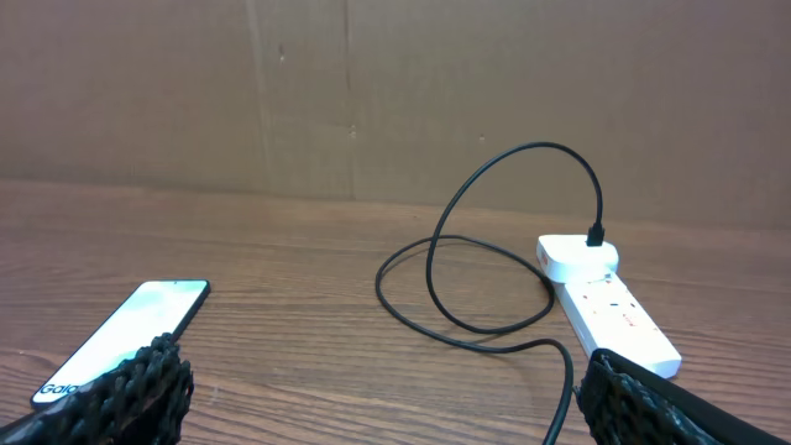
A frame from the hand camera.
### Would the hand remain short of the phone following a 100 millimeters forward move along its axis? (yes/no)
Yes

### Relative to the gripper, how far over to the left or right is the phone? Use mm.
Left: 228 millimeters

